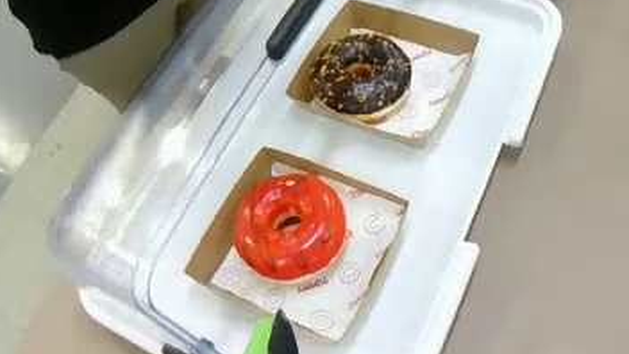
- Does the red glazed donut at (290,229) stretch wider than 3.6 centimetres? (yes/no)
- yes
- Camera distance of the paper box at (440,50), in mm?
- 622 millimetres
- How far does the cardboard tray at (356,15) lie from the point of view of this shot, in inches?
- 25.1 inches
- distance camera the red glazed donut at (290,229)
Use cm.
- 52.4 centimetres
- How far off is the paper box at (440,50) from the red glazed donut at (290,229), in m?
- 0.225 metres
